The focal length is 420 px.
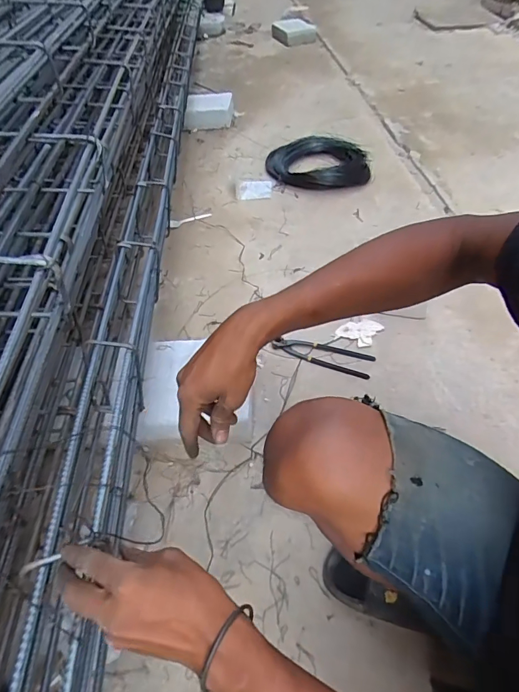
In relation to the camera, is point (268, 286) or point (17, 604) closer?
point (17, 604)

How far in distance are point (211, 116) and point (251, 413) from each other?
1387mm

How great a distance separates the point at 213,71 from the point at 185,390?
2.332 m

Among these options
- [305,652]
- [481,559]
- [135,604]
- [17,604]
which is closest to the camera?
[135,604]

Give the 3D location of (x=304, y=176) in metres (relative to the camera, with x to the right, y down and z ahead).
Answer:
(0.138, -0.526, 1.315)

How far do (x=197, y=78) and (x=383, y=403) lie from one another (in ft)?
6.884

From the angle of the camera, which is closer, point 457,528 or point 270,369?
point 457,528

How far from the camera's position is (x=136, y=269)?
1008 millimetres

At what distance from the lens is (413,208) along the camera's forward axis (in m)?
1.242

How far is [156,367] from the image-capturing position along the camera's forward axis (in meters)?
0.793

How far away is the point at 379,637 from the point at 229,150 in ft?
4.997

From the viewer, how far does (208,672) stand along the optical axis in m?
0.296

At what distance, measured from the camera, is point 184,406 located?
0.412 meters

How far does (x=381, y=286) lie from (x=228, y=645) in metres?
0.329

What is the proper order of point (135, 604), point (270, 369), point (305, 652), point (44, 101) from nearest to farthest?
1. point (135, 604)
2. point (305, 652)
3. point (44, 101)
4. point (270, 369)

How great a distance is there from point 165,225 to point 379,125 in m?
1.091

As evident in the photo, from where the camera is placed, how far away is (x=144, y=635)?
0.296 metres

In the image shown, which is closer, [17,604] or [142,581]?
[142,581]

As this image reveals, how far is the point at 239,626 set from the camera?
30.6cm

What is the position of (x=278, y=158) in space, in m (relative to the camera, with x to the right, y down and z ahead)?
(0.062, -0.629, 1.427)

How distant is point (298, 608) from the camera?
22.62 inches

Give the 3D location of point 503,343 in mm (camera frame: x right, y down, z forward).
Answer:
(489, -6, 853)

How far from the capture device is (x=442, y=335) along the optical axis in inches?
34.88
